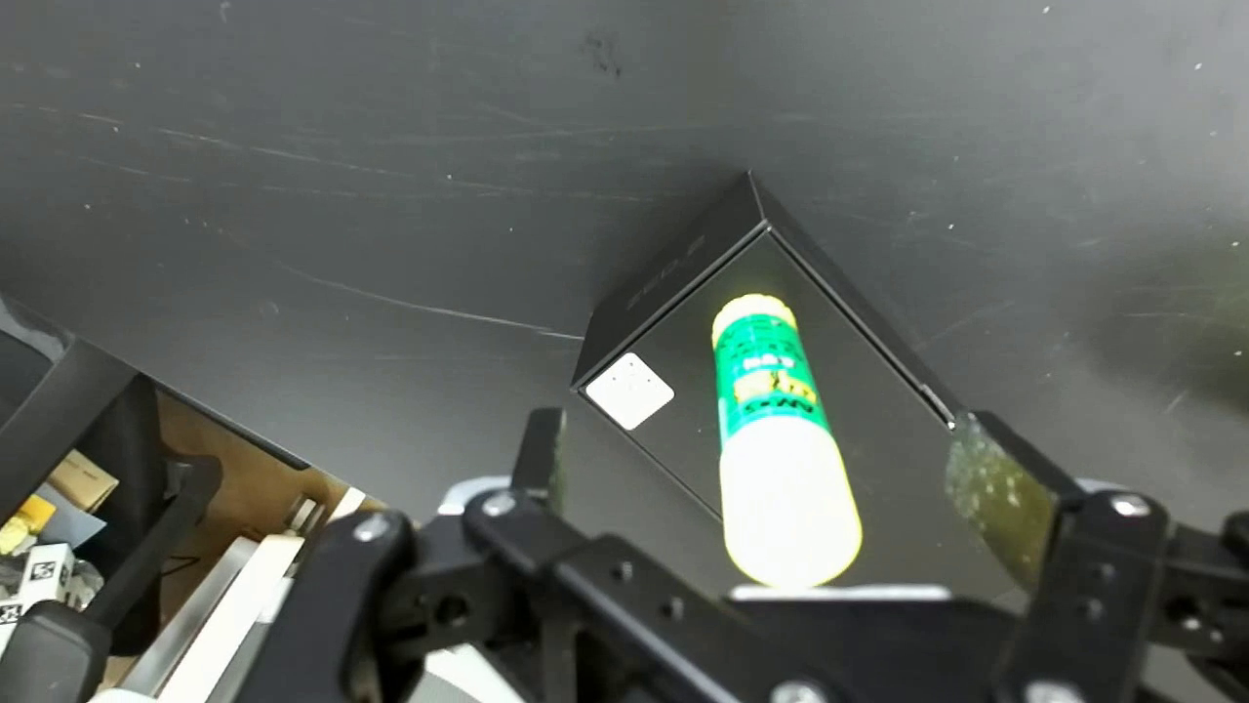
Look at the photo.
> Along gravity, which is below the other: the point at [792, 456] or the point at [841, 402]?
The point at [841, 402] is lower.
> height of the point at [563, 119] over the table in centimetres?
Its height is 0.0 centimeters.
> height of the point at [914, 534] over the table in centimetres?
It's 7.8 centimeters up.
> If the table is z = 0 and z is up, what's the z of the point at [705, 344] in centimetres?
It's 7.7 centimeters up.
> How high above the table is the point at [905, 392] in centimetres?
Its height is 7.8 centimeters.
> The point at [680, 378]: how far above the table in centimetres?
Its height is 7.7 centimeters.
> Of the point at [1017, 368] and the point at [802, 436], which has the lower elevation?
It's the point at [1017, 368].
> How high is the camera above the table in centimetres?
It's 31.7 centimeters up.
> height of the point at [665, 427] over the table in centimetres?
Its height is 7.7 centimeters.
